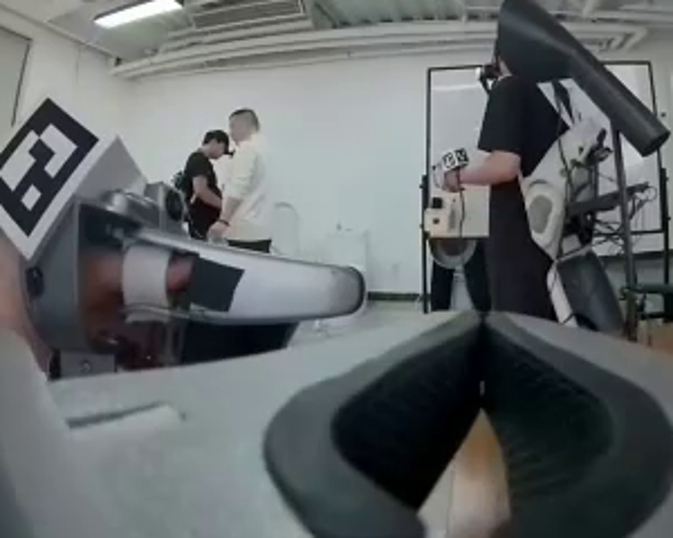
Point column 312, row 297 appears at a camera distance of 17.0 cm.
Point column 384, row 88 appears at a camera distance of 305.6 cm.
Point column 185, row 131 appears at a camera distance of 403.1 cm.
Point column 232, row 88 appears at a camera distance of 371.4 cm.
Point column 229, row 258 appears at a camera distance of 16.1 cm.
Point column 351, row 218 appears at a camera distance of 343.5 cm.
